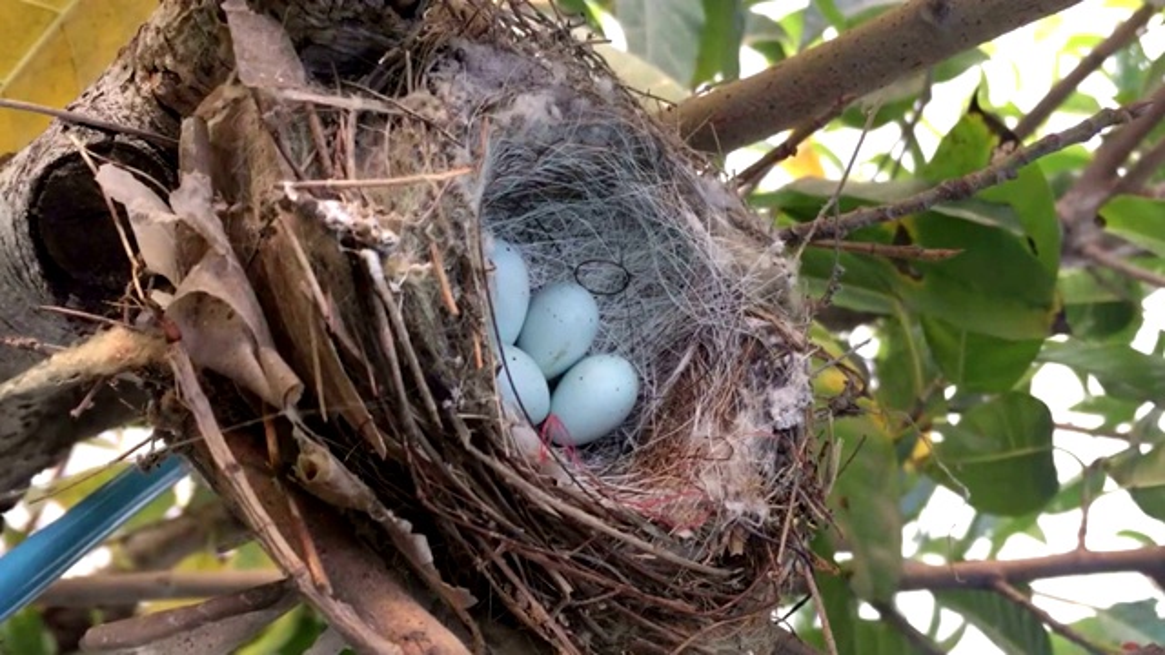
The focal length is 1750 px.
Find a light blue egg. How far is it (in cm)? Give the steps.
Position in the image: (508, 290)
Edge pixels: (503, 241), (510, 342)
Apparent size = sqrt((510 - 503)^2 + (342 - 241)^2) = 101 px
True size ≈ 2.9 cm
Depth = focal length * true size / apparent size = 1750 * 2.9 / 101 = 50.2 cm
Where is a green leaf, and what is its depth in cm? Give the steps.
Position in the image: (869, 506)
Edge pixels: (860, 417), (880, 599)
Apparent size = sqrt((880 - 860)^2 + (599 - 417)^2) = 183 px
True size ≈ 6.0 cm
Depth = focal length * true size / apparent size = 1750 * 6.0 / 183 = 57.4 cm
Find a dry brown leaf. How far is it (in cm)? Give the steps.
Position in the image: (366, 501)
Edge pixels: (293, 433), (472, 604)
Apparent size = sqrt((472 - 293)^2 + (604 - 433)^2) = 248 px
True size ≈ 5.2 cm
Depth = focal length * true size / apparent size = 1750 * 5.2 / 248 = 36.7 cm
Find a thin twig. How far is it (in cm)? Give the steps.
Position in the image: (963, 182)
Edge pixels: (785, 241), (1149, 106)
Apparent size = sqrt((1149 - 785)^2 + (241 - 106)^2) = 388 px
True size ≈ 11.0 cm
Depth = focal length * true size / apparent size = 1750 * 11.0 / 388 = 49.6 cm
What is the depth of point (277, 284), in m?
0.379
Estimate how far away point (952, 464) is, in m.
0.630
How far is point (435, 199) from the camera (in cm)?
40.7
